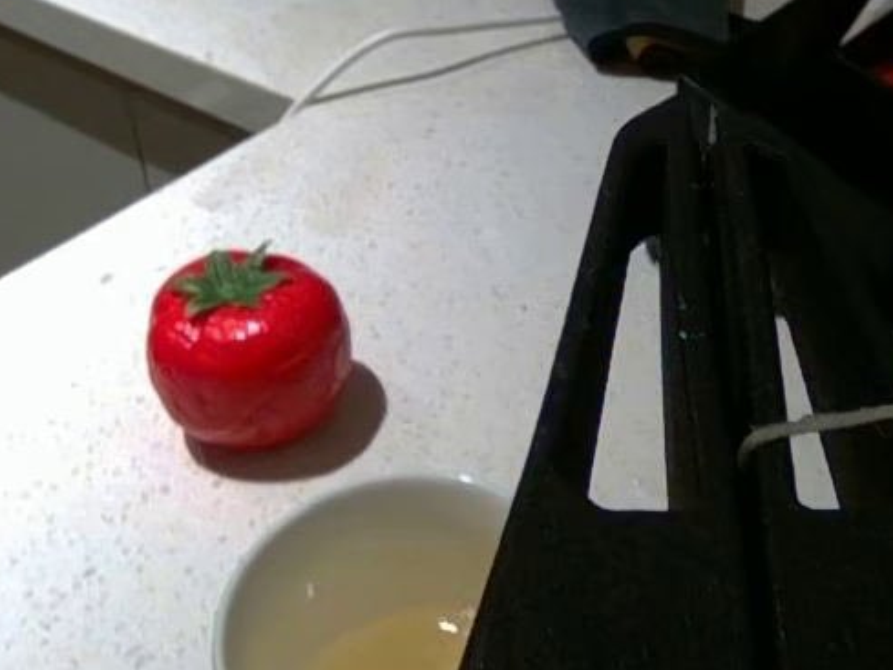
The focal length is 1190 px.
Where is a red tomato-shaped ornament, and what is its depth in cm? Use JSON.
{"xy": [252, 338], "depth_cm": 43.7}
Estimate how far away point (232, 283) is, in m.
0.46
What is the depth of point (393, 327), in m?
0.53
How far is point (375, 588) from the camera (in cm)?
32.4
